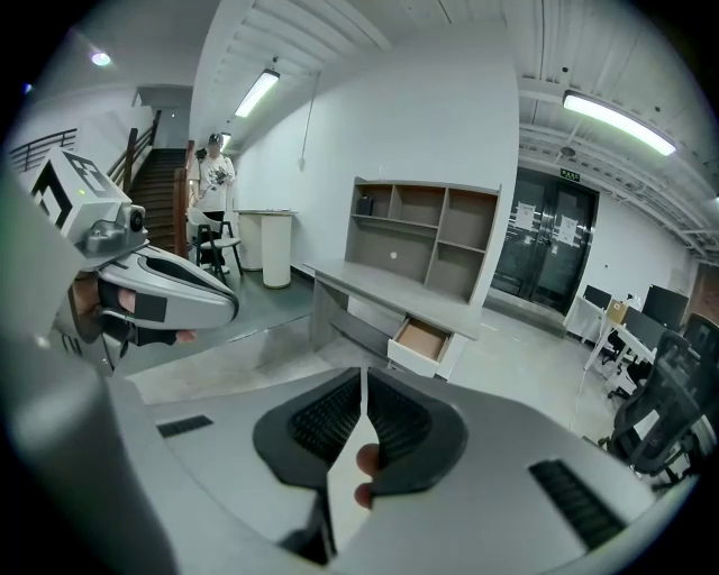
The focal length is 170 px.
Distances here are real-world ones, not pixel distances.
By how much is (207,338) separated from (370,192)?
141.4 centimetres

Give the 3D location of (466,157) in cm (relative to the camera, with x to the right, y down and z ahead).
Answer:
(56.6, -70.2, 70.7)

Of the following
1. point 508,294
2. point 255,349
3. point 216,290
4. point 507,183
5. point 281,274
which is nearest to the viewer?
point 216,290

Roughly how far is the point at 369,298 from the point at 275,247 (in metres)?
1.18

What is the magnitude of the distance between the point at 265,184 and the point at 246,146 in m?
1.83

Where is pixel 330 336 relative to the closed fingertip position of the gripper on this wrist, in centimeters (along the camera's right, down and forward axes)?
(-25.4, 35.8, 124.9)

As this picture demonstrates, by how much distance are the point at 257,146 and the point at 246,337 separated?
3.30m

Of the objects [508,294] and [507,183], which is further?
[508,294]

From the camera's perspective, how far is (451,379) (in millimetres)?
1133

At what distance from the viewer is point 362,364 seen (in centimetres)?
121.7

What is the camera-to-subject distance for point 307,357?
119.7cm

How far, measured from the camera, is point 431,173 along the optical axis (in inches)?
33.36

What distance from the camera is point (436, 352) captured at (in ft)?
2.04

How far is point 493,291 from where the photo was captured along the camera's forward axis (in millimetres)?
2671

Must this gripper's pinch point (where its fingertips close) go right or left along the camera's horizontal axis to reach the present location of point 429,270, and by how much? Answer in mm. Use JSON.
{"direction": "right", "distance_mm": 361}

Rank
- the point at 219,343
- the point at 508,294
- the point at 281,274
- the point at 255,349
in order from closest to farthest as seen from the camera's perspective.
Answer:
1. the point at 219,343
2. the point at 255,349
3. the point at 281,274
4. the point at 508,294

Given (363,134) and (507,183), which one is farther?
(363,134)

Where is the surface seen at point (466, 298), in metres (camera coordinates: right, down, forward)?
(0.576, 0.064, 0.854)

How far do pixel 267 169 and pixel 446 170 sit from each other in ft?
8.33

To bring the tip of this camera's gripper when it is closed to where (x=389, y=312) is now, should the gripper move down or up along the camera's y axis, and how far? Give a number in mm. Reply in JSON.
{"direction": "down", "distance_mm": 63}

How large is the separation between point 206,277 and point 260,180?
10.340 feet

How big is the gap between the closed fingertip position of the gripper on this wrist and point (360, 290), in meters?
0.66

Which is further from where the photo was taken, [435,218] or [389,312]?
[435,218]

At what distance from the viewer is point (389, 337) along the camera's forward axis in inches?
43.33

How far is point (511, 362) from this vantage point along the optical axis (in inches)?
51.43

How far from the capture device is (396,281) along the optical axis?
0.94 meters

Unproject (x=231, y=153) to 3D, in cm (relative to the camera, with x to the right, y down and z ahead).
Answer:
(-328.5, -335.9, 298.1)
